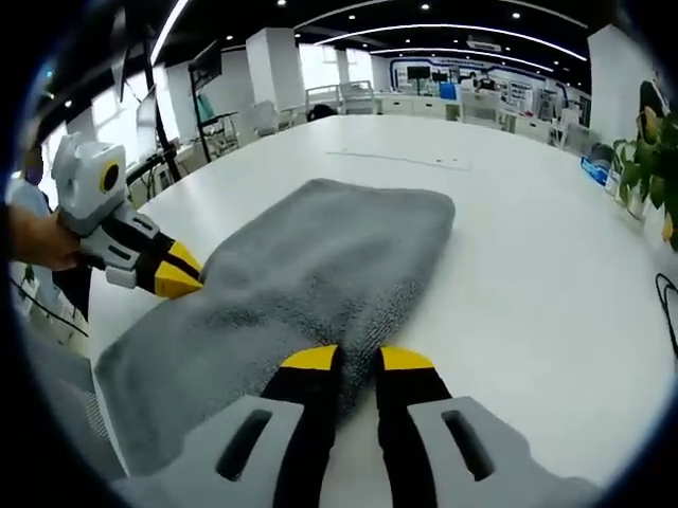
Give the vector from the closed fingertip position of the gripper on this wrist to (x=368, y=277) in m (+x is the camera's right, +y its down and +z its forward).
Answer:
(0.000, -0.035, 0.017)

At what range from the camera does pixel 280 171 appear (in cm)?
38.5

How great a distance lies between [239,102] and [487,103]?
447.3 centimetres

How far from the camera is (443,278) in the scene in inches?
6.38

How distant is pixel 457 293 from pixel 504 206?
165 mm

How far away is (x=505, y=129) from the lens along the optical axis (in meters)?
1.766

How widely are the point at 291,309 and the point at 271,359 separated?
3.5 centimetres

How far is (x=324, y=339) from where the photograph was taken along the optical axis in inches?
4.62

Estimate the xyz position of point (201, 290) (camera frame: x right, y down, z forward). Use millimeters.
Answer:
(-126, 38, 157)

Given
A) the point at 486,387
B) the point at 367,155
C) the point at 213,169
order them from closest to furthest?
the point at 486,387 → the point at 367,155 → the point at 213,169

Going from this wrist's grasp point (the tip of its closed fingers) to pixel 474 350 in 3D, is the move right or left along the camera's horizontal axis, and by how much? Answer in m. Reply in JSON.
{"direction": "right", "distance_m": 0.066}

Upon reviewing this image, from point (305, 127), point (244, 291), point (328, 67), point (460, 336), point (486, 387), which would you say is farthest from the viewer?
point (328, 67)

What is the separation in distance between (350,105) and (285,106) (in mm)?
1842

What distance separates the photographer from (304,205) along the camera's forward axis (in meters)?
0.232

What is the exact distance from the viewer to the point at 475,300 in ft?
0.467

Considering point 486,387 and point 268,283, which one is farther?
point 268,283

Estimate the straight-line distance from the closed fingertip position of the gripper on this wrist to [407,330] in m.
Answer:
0.026

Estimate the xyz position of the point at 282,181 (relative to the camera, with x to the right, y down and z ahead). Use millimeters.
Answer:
(-112, -107, 346)

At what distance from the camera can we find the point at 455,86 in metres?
2.270

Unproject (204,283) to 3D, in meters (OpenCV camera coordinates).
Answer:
(-0.127, 0.032, 0.164)

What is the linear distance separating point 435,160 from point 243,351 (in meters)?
0.396

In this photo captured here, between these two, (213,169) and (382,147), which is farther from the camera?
(213,169)

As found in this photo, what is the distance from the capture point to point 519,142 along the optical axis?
52.1 centimetres

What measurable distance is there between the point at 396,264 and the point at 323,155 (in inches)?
14.08

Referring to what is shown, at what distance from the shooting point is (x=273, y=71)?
3.014m

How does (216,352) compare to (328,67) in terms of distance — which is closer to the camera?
(216,352)

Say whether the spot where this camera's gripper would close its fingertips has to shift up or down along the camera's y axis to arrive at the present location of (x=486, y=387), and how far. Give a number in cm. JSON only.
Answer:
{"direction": "down", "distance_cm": 2.8}
